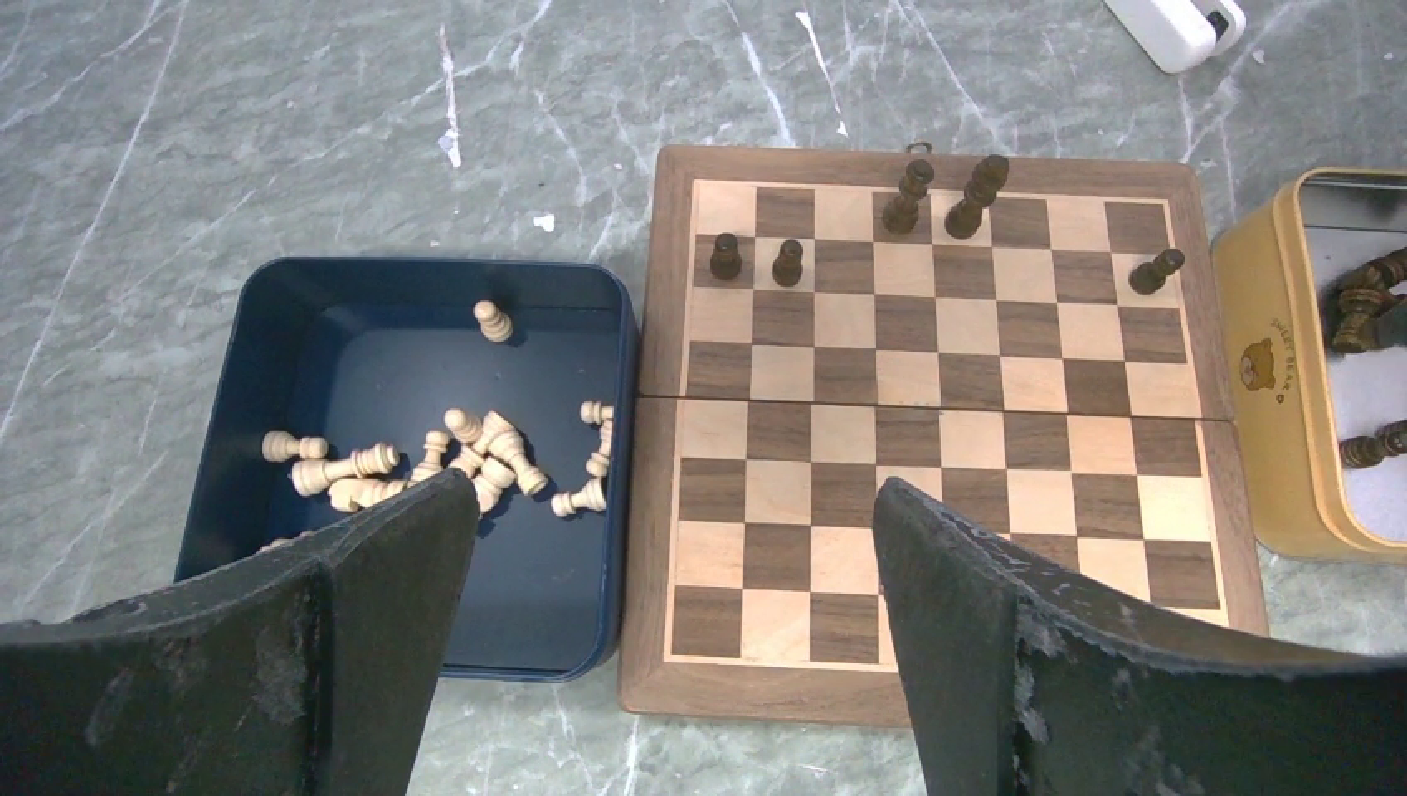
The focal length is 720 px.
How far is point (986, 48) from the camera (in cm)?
43.4
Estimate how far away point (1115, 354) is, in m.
0.352
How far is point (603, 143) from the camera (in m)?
0.419
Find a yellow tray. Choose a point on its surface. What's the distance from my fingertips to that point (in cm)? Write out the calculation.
Where the fingertips would meet: at (672, 486), depth ≈ 14.9 cm
Yellow tray: at (1306, 523), depth ≈ 31.9 cm
Ahead = object depth - fingertip depth = 31.9 - 14.9 = 17.0 cm
Right of the fingertips ≈ 27.9 cm
Down from the fingertips ≈ 3.7 cm
Total distance = sqrt(ahead^2 + right^2 + down^2) = sqrt(17.0^2 + 27.9^2 + 3.7^2) = 32.9 cm
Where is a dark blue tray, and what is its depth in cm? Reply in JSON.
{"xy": [359, 352], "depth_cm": 38.4}
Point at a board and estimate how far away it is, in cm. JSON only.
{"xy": [964, 365], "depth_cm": 35.1}
